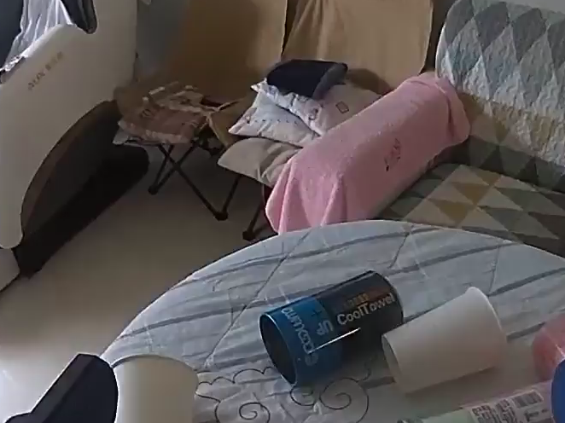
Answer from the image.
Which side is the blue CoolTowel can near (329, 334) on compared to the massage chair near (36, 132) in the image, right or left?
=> right
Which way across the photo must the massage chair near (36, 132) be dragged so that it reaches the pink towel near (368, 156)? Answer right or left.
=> right
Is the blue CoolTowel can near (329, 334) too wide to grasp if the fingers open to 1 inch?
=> yes
